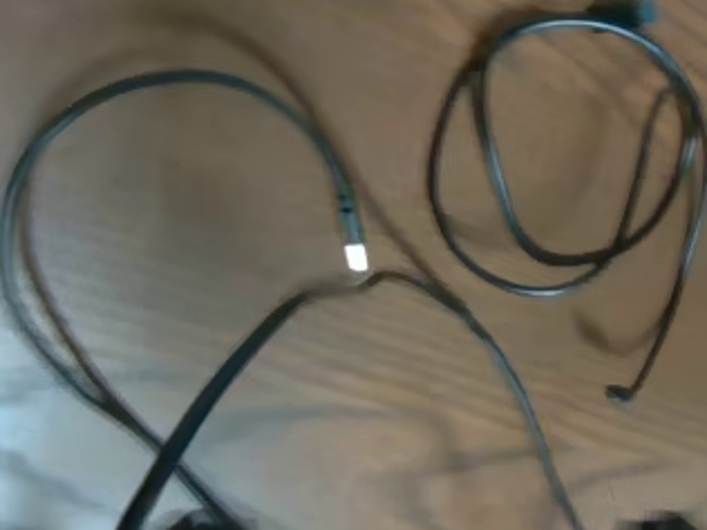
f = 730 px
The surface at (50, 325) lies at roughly 30.4 cm from the camera.
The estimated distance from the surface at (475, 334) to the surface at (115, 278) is 17.4 cm.
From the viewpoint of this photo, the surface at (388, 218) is 34.6 cm away.
